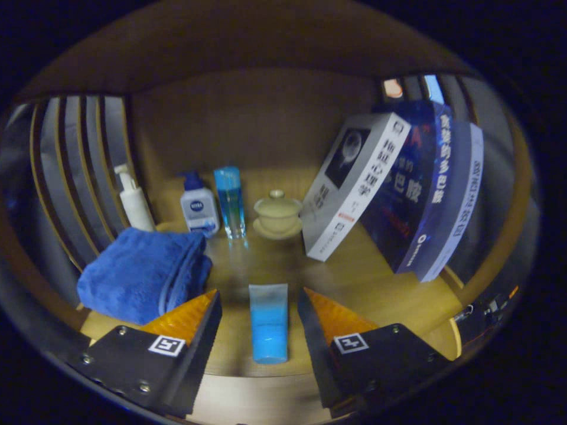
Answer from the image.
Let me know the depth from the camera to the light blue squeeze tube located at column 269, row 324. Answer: ~156 millimeters
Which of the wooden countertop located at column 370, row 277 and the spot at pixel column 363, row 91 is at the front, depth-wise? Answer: the wooden countertop located at column 370, row 277
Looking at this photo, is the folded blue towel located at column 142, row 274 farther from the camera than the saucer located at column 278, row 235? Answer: no
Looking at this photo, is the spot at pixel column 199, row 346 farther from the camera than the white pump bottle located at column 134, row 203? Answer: no
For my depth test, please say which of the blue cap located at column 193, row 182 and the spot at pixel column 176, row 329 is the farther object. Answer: the blue cap located at column 193, row 182
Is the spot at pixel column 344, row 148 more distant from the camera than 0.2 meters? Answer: yes
